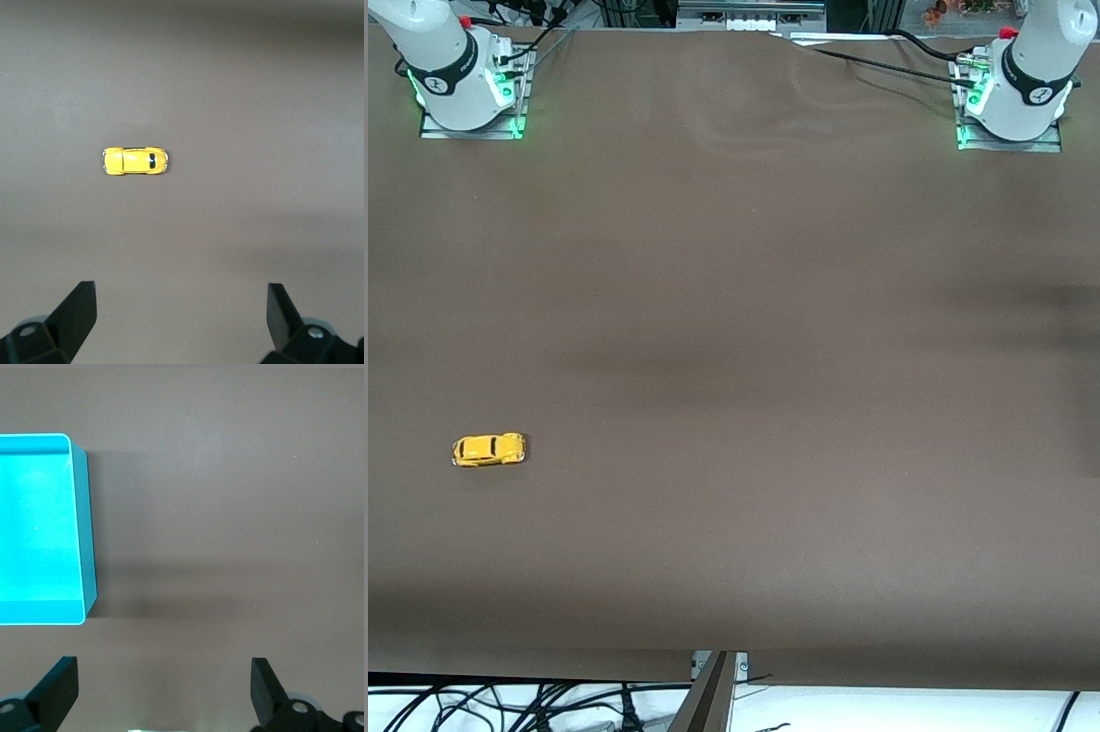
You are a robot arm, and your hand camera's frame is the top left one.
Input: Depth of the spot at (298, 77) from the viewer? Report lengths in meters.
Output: Maybe 0.498 meters.
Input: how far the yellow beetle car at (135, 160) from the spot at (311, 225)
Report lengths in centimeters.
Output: It comes to 33.5 centimeters.
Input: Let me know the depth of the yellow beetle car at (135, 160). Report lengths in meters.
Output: About 0.498 meters from the camera.
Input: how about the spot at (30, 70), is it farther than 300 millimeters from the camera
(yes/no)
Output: Yes.
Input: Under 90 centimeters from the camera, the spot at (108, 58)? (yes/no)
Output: Yes.
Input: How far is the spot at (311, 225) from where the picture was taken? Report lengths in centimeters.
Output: I'd estimate 52.0 centimeters.
